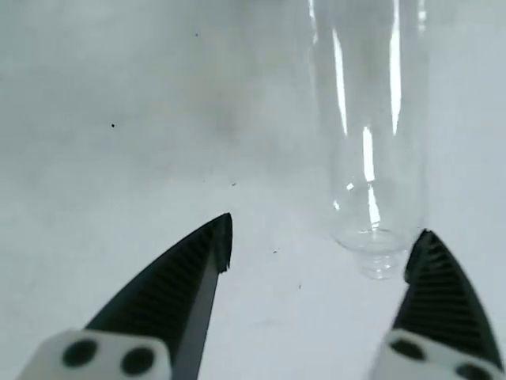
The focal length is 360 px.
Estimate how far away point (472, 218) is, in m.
0.178
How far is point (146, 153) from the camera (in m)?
0.157
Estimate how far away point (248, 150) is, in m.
0.159
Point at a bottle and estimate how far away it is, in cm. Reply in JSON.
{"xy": [369, 51], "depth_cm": 14.3}
